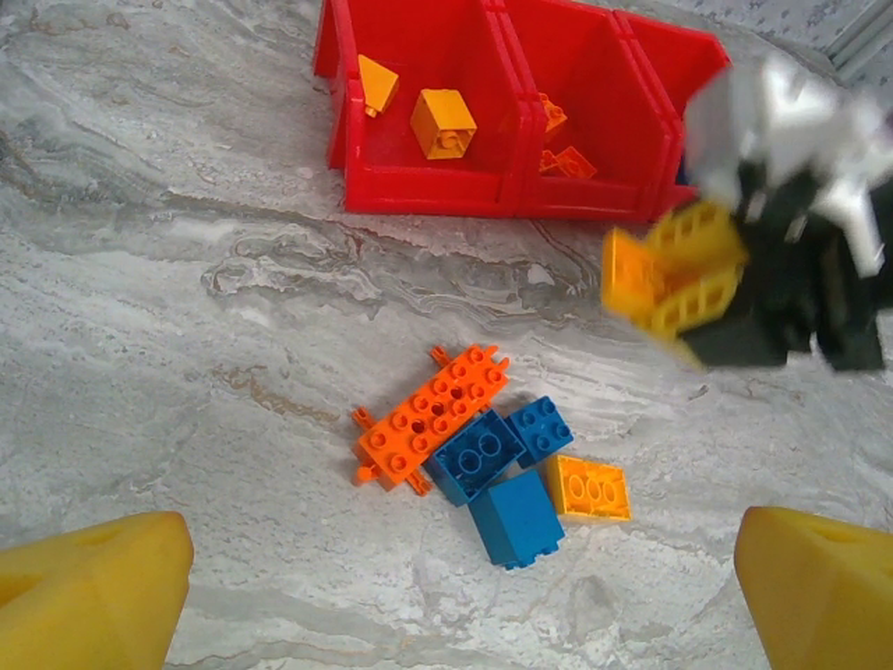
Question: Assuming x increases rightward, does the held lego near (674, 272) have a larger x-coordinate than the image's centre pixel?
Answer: yes

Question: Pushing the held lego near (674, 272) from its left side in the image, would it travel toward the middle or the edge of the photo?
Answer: the edge

